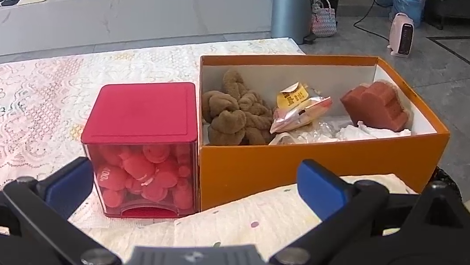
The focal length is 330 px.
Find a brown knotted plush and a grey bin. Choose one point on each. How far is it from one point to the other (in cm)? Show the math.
Brown knotted plush: at (235, 114), depth ≈ 40.7 cm
Grey bin: at (292, 6), depth ≈ 178.0 cm
Gap across the image ≈ 68.8 cm
Depth gap = 178.0 - 40.7 = 137.3 cm
Distance = √(gap across the image² + depth gap²) = √(68.8² + 137.3²) = 153.6 cm
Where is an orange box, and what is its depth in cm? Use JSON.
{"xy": [261, 169], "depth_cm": 31.1}
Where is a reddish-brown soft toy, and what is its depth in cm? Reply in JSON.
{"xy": [376, 105], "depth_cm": 39.0}
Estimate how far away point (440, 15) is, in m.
2.142
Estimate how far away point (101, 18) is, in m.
1.870
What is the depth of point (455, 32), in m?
2.117
